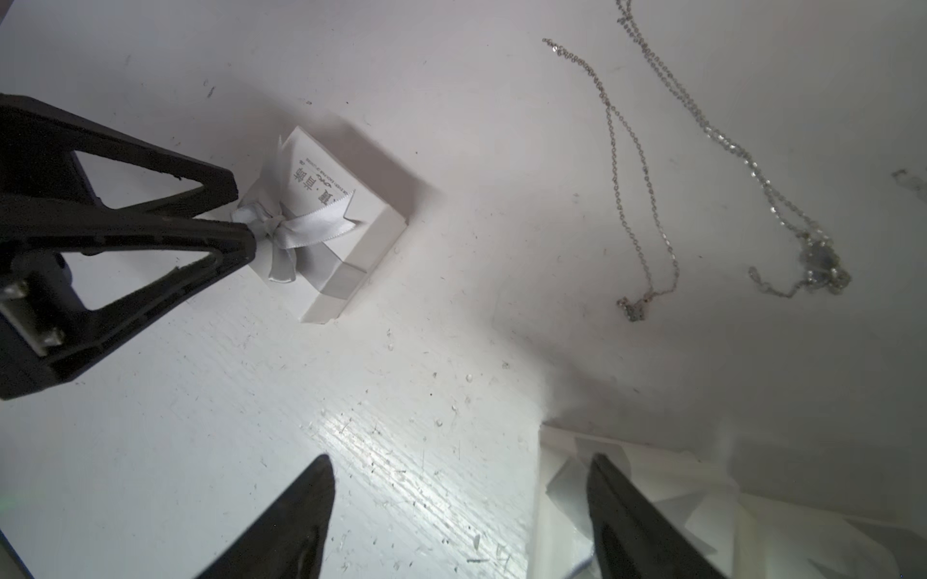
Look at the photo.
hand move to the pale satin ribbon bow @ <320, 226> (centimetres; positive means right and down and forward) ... -7.5, -3.8, +10.3
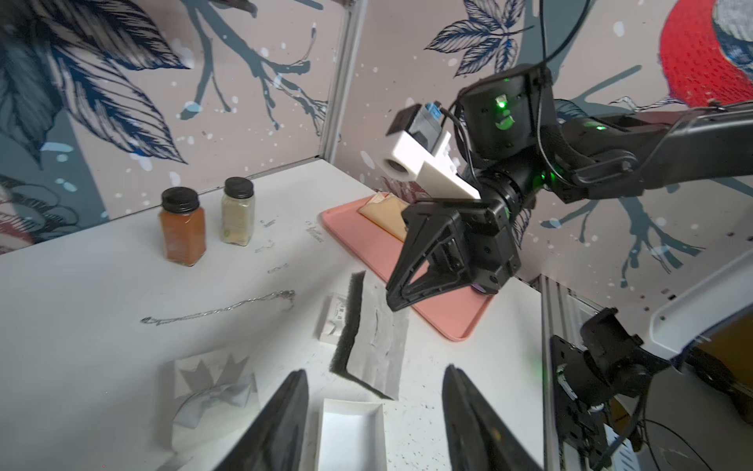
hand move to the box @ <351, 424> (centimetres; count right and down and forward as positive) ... -2.8, +24.7, +12.1
